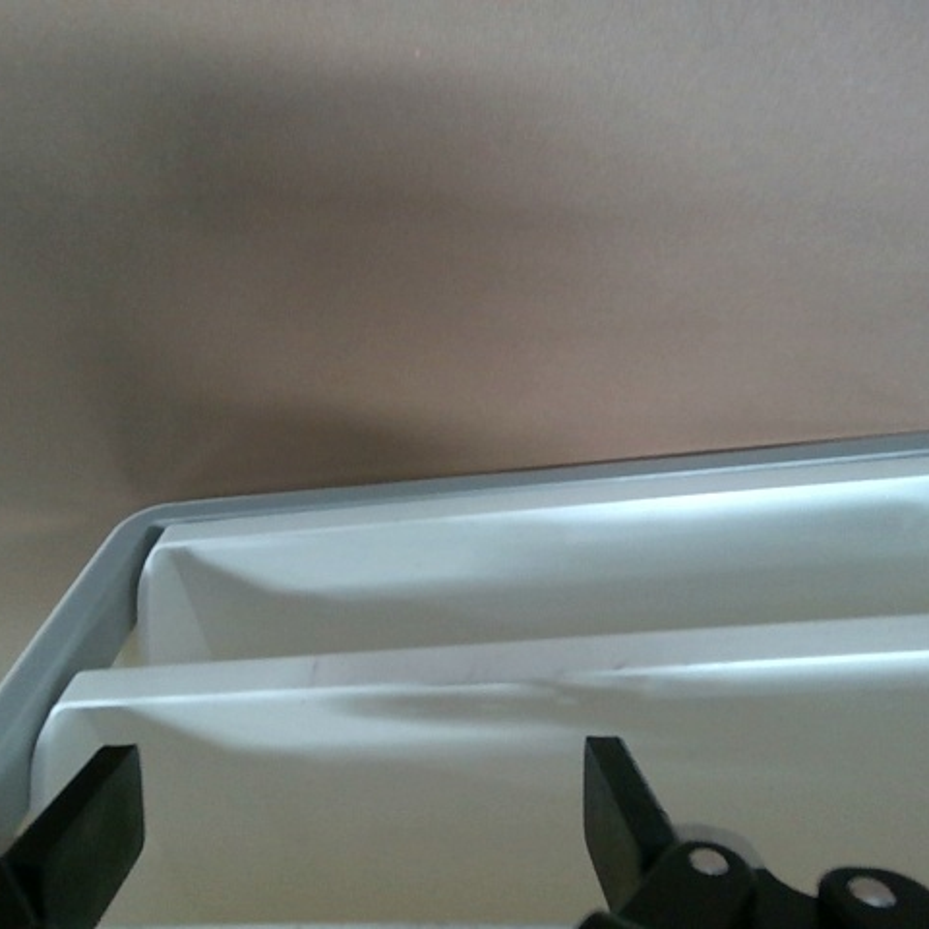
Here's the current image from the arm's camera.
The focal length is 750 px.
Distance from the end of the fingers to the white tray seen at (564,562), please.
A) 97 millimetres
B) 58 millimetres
A
